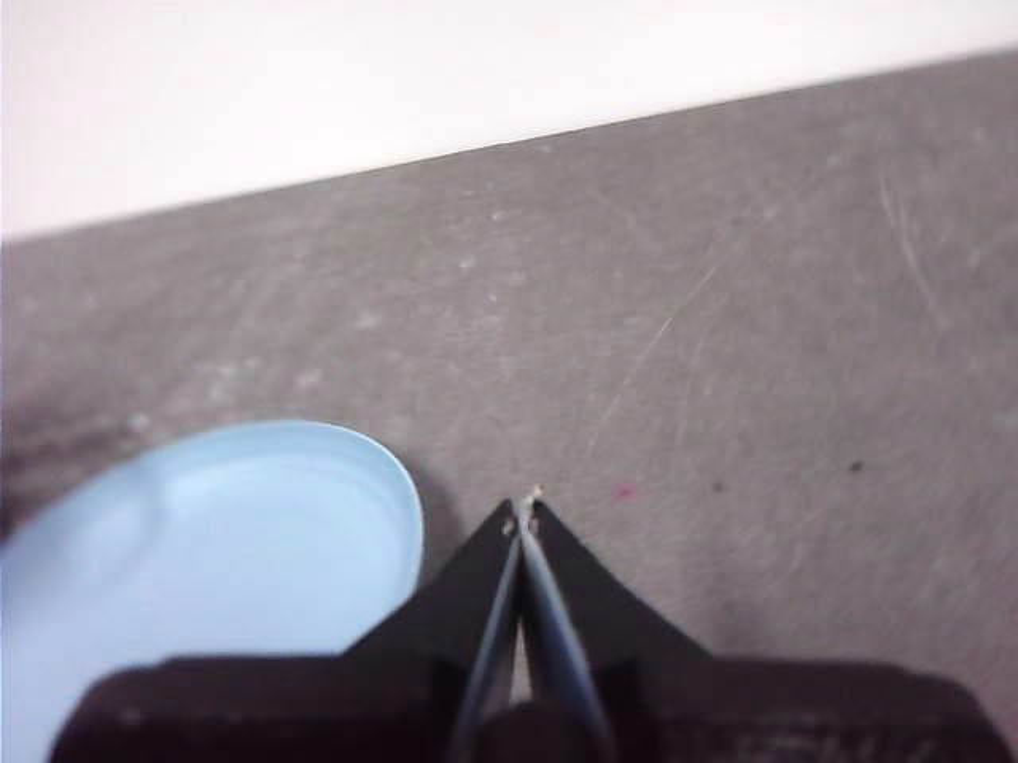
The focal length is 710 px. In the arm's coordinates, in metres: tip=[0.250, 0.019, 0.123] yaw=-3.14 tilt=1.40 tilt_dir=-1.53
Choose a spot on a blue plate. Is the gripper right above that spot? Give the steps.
Blue plate: at (252, 539)
Going straight down, the gripper lands: below the picture
Gap right in the picture ~ -0.144 m
Gap up in the picture ~ 0.134 m
Picture right, in the arm's axes = (cos(yaw), sin(yaw)) = (cos(-3.14), sin(-3.14)) = (-1.000, -0.002)
Picture up, in the arm's axes = (-sin(yaw), cos(yaw)) = (0.002, -1.000)
Move = gap right * picture right + gap up * picture up = -0.144 * (-1.000, -0.002) + 0.134 * (0.002, -1.000) = (0.144, -0.134) m
Goal = tip + move = (0.250, 0.019) + (0.144, -0.134) = (0.394, -0.115) m
Length of the move = sqrt(0.144**2 + (-0.134)**2) = 0.197 m
Lined up (within 0.02 m)? 0.197 >= 0.02, so no
